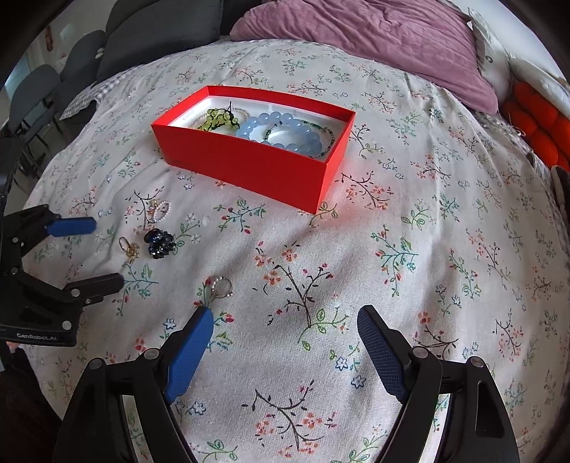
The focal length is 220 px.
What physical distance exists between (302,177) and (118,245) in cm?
17.6

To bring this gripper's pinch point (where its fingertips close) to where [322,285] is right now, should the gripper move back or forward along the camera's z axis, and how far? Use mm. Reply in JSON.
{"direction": "forward", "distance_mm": 21}

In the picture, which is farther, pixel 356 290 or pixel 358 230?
pixel 358 230

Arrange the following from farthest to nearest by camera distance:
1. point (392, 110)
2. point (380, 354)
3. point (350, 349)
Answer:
point (392, 110) → point (350, 349) → point (380, 354)

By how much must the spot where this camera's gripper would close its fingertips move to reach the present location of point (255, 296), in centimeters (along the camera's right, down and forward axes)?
(-2.2, -0.5, 1.7)

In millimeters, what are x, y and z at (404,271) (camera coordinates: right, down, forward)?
(93, 16, 154)

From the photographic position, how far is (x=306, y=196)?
0.166 metres

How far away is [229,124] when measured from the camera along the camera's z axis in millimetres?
178

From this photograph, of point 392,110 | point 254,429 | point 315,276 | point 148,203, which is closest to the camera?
point 254,429

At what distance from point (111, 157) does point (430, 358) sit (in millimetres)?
373

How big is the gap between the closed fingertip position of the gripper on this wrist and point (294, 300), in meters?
0.017

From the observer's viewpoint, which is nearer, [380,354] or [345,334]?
[380,354]

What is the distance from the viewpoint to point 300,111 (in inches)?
7.33

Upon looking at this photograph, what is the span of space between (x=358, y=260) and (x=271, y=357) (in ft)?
0.299

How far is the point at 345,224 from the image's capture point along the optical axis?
0.171m

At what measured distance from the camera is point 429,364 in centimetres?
6.1

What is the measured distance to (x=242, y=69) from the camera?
285 millimetres

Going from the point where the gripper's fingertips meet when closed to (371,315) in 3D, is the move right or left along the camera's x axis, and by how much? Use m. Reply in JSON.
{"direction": "right", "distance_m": 0.040}

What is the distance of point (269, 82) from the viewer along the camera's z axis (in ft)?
0.902

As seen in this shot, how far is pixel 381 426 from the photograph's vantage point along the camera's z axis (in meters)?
0.101

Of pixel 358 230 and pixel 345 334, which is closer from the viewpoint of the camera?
pixel 345 334

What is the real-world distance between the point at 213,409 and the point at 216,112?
0.785 feet

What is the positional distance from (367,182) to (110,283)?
24.7 cm

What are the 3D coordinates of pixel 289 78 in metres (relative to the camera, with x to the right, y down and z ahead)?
(0.007, -0.279, 0.277)

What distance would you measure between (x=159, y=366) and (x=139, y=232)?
151mm

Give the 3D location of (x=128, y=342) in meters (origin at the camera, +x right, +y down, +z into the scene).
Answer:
(-0.119, 0.070, 0.124)

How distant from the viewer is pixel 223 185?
7.60 inches
